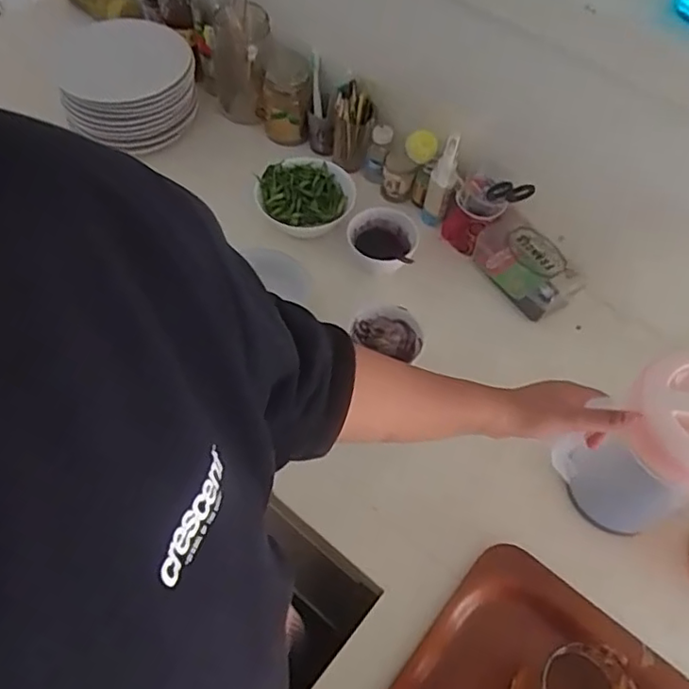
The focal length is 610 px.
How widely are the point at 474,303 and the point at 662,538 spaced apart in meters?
0.40

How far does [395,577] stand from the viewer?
68.4cm

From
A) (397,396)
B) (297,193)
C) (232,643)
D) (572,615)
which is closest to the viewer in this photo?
(232,643)

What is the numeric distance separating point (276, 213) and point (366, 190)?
19.3 cm

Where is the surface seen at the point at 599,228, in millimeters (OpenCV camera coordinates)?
(344, -156, 823)

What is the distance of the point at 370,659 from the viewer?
0.65m

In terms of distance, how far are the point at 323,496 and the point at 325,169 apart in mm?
504

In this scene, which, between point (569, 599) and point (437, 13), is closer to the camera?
point (569, 599)

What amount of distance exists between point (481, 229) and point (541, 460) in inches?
13.27

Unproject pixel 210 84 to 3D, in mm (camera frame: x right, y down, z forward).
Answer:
(-236, -460, 1080)

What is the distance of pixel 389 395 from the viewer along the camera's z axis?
53.1 centimetres

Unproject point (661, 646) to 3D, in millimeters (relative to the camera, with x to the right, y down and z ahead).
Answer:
(342, 326, 660)

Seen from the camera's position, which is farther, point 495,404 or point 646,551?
point 646,551

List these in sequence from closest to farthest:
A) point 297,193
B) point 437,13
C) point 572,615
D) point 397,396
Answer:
1. point 397,396
2. point 572,615
3. point 437,13
4. point 297,193

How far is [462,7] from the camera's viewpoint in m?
0.73

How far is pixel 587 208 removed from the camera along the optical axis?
816 millimetres

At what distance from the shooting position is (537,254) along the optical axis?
84.3 centimetres

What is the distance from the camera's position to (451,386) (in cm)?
55.5

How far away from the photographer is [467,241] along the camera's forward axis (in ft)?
2.96

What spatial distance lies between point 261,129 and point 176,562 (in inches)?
36.55

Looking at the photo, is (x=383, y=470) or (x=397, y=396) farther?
(x=383, y=470)

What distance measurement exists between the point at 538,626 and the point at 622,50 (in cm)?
60.3

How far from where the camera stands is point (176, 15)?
1000 millimetres
